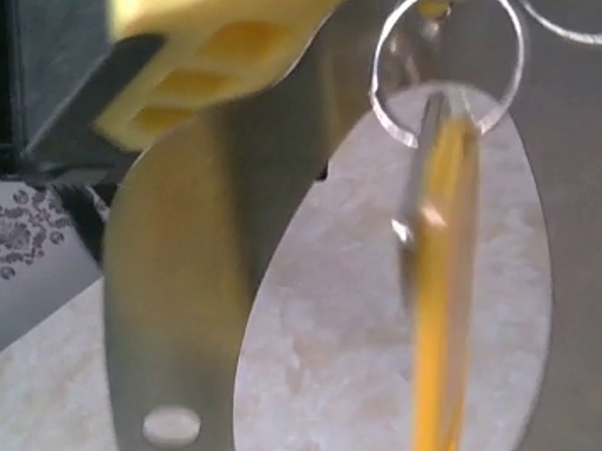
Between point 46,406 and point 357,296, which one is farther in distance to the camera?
point 46,406

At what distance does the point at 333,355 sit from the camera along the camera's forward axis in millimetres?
465

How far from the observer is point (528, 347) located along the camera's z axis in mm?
395

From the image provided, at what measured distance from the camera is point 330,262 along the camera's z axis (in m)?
0.547

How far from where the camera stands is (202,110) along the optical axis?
0.099 meters

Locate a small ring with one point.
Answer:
(447,51)

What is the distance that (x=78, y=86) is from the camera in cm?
8.4

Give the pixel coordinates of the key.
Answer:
(443,338)

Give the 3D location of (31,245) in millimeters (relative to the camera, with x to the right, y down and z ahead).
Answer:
(-276, 22, 706)

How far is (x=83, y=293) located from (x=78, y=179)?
609mm

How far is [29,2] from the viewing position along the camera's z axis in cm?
9.5

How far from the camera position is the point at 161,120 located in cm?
9.9

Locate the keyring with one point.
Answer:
(443,287)

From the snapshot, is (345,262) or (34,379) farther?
(34,379)

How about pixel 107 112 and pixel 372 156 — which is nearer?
pixel 107 112

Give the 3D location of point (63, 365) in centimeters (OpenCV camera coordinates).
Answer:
(-21.1, 12.6, 60.5)

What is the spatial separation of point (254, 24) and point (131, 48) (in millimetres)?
14

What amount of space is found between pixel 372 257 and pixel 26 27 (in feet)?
1.460

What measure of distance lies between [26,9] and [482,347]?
0.366m

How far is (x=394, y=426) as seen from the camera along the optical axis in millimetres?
395
